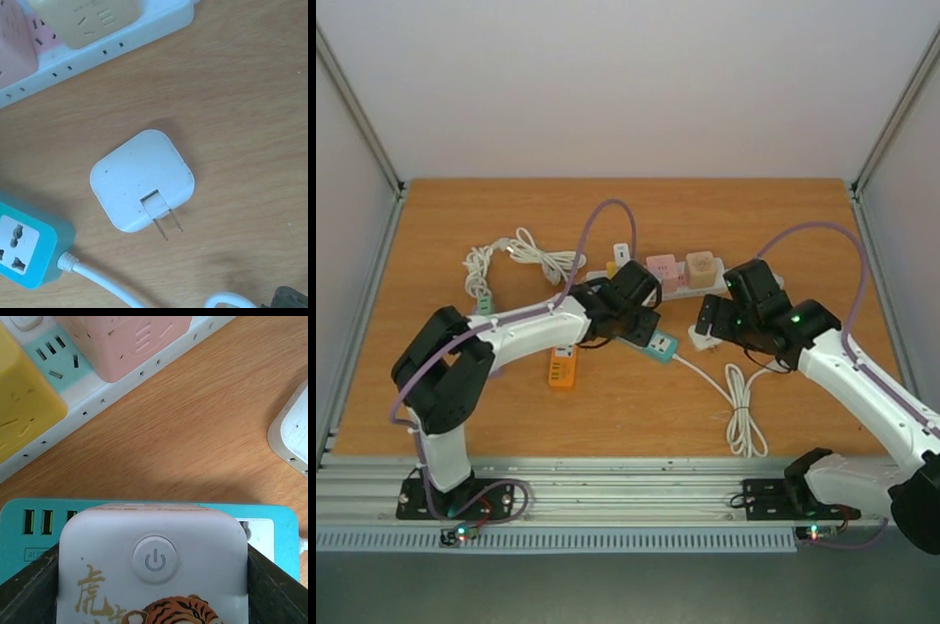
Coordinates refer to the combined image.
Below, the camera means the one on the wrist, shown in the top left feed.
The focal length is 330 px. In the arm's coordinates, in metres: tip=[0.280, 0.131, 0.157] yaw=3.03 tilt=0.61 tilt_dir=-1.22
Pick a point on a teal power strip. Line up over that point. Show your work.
Teal power strip: pixel (53, 237)
Going straight down, the gripper lands at: (175, 251)
Offset right in the image ≈ -0.079 m
Offset up in the image ≈ 0.010 m
Image right, in the arm's axes = (cos(yaw), sin(yaw)) = (cos(3.03), sin(3.03)) = (-0.994, 0.111)
Image up, in the arm's axes = (-sin(yaw), cos(yaw)) = (-0.111, -0.994)
Move = offset right × image right + offset up × image up = -0.079 × (-0.994, 0.111) + 0.010 × (-0.111, -0.994) = (0.077, -0.019) m
Goal = tip + move = (0.280, 0.131) + (0.077, -0.019) = (0.357, 0.112) m
Length of the move = √(0.077² + (-0.019)²) = 0.079 m
Lined up before moving (within 0.02 m)? 0.079 ≥ 0.02, so no
